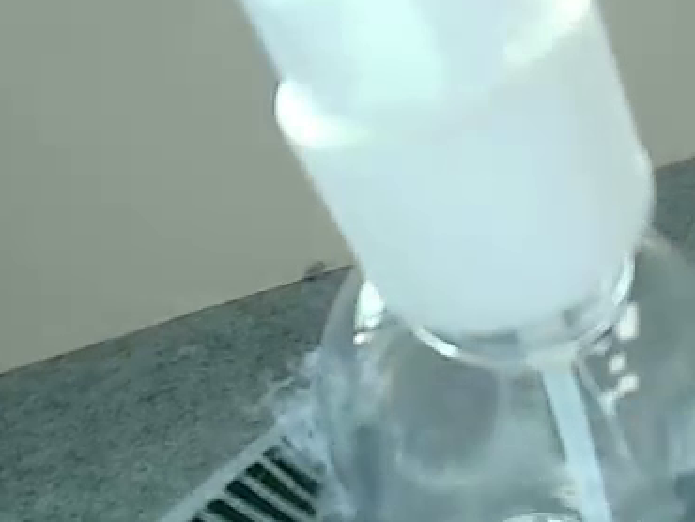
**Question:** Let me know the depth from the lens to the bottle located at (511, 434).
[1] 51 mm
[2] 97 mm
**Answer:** 2

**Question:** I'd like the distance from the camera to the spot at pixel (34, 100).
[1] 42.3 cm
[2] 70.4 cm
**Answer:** 1

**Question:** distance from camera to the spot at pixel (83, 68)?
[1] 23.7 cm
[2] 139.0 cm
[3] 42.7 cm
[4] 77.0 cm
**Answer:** 3

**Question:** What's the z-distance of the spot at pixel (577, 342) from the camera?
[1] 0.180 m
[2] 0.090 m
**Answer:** 2

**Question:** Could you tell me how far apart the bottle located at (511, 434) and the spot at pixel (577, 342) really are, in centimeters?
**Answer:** 1.5 cm

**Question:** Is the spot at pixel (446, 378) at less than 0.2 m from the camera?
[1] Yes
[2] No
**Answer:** 1

